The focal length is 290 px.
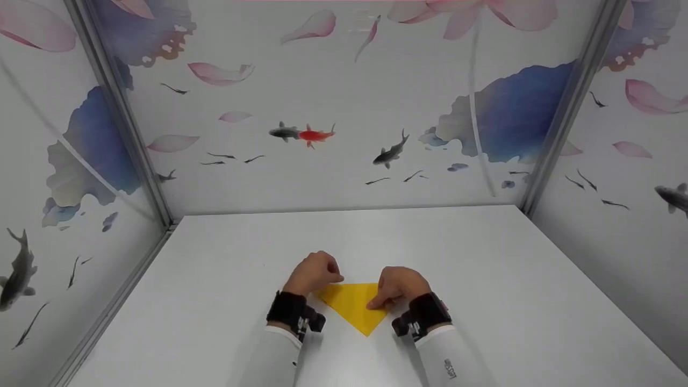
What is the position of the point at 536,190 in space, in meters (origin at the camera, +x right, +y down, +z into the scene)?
(0.644, -0.006, 0.929)

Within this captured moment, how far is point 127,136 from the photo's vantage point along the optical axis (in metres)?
0.77

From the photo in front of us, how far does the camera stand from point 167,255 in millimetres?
771

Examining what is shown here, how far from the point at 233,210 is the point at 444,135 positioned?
0.72 m

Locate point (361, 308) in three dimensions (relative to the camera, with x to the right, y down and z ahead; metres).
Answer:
(0.050, 0.255, 0.630)

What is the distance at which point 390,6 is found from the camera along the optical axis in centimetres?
66.3

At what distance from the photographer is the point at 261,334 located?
567mm

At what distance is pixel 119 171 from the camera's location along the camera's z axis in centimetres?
76.1

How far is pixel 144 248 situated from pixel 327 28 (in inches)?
31.89

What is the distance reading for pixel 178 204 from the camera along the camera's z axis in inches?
36.45

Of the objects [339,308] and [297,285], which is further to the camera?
[339,308]

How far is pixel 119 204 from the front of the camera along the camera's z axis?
75.3 centimetres

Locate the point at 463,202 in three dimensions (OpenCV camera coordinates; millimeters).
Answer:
(427, 32, 976)

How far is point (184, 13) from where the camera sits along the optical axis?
65.8 centimetres

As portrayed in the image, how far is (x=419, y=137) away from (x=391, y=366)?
0.61 m

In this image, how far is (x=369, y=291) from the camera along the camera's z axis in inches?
26.13

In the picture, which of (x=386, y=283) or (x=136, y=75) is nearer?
(x=386, y=283)

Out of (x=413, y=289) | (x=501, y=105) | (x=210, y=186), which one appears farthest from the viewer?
(x=210, y=186)

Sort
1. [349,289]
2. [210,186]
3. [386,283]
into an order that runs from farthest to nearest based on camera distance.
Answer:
1. [210,186]
2. [349,289]
3. [386,283]

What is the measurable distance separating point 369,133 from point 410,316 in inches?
20.21

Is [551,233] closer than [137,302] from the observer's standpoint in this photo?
No

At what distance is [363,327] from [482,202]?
63.3cm

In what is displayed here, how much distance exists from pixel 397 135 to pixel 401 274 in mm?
443
